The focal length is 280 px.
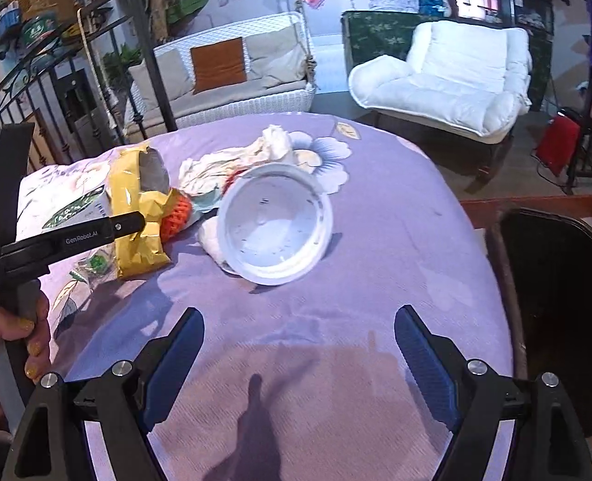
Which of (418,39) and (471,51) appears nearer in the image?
(471,51)

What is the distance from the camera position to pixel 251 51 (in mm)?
1482

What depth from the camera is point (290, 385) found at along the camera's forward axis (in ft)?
0.479

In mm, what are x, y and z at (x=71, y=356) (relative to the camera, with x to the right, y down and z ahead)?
(-201, 104, 180)

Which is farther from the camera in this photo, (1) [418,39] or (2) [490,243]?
(1) [418,39]

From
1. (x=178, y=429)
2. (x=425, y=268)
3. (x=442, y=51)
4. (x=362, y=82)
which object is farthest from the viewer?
(x=442, y=51)

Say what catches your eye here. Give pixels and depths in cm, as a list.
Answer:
- white cup (276,233): 24.2 cm

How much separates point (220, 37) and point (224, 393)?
1948 mm

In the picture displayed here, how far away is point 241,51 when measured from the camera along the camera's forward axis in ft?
4.836

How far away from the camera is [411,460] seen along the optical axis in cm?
10.3

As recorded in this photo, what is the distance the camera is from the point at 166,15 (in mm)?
1558

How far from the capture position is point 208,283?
23.2 centimetres

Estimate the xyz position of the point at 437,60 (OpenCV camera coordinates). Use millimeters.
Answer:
(834, -1061, 1281)

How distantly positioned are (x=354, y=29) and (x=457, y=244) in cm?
208.6

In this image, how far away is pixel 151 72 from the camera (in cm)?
70.6

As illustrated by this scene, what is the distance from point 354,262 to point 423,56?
1.757 meters

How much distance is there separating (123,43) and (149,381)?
109.69 inches

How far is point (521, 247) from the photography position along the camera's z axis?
0.300m
